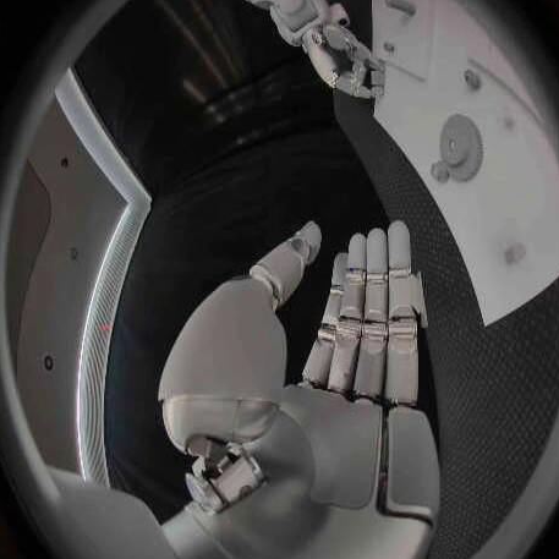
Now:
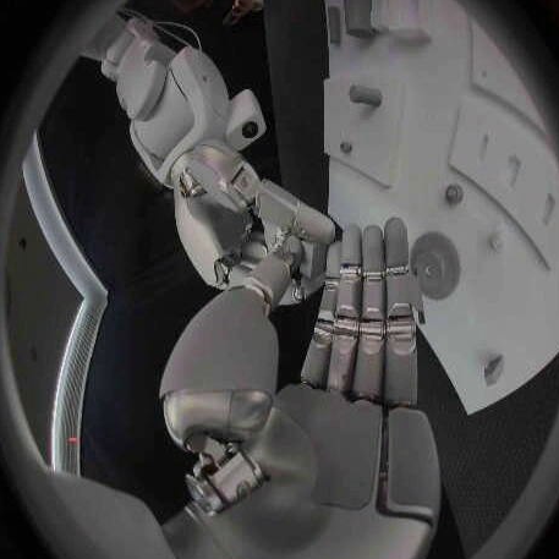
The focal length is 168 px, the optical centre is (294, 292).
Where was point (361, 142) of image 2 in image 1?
[401, 43]
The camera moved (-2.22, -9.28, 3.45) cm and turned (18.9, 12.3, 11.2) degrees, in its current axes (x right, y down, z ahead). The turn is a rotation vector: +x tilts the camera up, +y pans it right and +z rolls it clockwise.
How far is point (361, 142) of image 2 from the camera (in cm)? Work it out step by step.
Match in image 1: (401, 43)
Lens distortion: too large to triangulate
Depth by eye ≈ 17.3 cm
